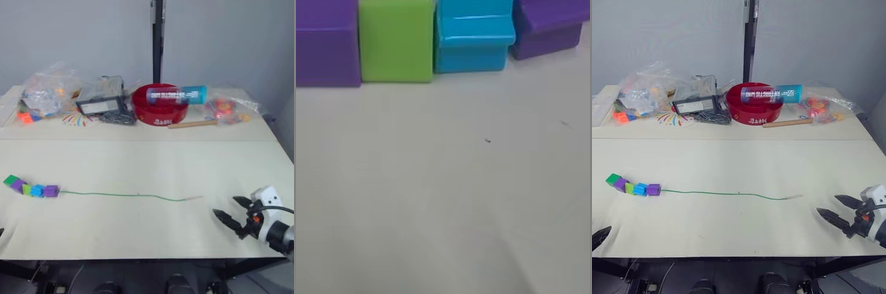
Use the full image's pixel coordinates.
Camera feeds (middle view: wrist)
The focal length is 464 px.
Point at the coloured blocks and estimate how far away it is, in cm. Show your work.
Location: (397, 25)
Edge pixels: (359, 38), (433, 38)
Span in the image = 433 - 359 = 74 px
Actual span ~ 2.9 cm
Depth = focal length * actual span / span in the image = 464 * 2.9 / 74 = 18.2 cm
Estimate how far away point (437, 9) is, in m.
0.185
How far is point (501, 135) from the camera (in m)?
0.182
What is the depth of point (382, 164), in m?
0.175
